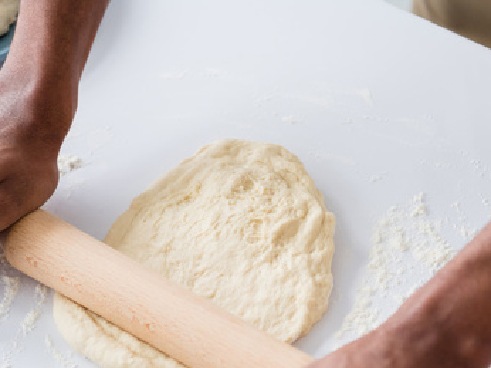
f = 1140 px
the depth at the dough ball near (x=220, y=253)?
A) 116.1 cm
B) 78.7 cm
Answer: B
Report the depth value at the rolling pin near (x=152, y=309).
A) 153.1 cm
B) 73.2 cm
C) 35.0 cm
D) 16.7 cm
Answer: B
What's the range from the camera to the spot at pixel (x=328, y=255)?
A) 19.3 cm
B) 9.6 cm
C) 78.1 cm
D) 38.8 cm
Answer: C
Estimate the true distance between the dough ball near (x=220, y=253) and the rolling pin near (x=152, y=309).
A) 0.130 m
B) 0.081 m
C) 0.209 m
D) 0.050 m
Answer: B
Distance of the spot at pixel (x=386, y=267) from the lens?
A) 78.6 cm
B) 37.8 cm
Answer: A
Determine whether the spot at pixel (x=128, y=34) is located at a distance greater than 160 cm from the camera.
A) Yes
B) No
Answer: B
